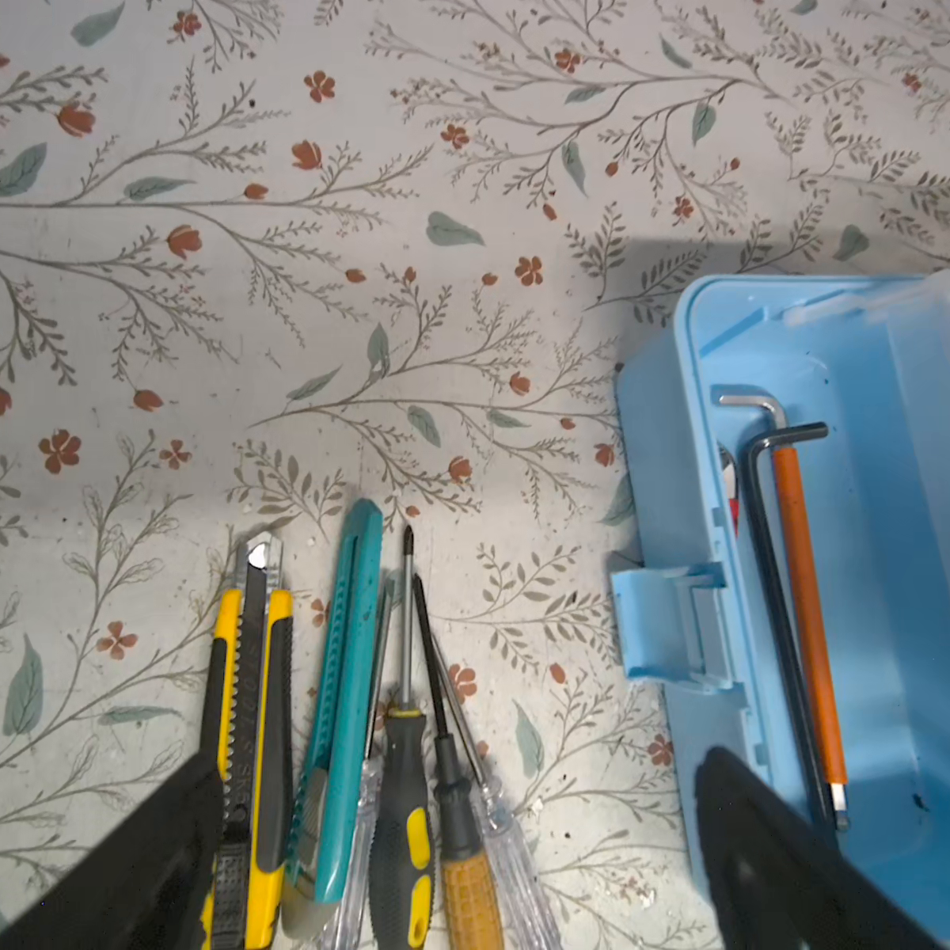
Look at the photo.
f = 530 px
If the teal utility knife at <323, 826> swapped spots with whatever lies at the centre of the frame, would the teal utility knife at <323, 826> head left or right?
right
If the gripper must avoid moving toward the teal utility knife at <323, 826>, should it shift right or left in the camera image?
right
